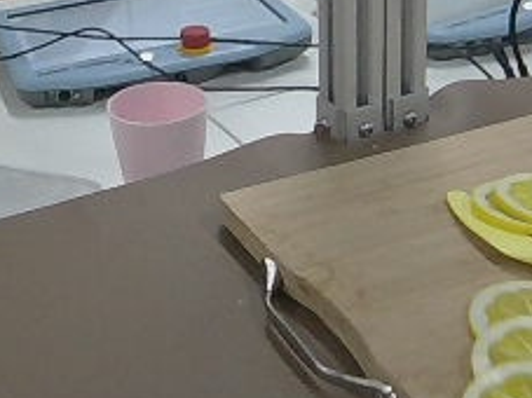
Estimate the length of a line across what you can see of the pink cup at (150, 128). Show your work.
Physical size ~ 6.8 cm
Endpoints: (113, 137), (204, 117)
Size in the image = sqrt((204 - 113)**2 + (137 - 117)**2) = 93 px
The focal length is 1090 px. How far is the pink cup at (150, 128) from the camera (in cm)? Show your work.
Distance = focal length * physical size / size in the image = 1090 * 6.8 / 93 = 79.7 cm
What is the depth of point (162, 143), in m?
0.783
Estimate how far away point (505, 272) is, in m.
0.513
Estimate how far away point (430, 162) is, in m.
0.619
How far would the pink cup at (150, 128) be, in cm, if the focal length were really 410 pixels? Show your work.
Distance = focal length * physical size / size in the image = 410 * 6.8 / 93 = 30.0 cm
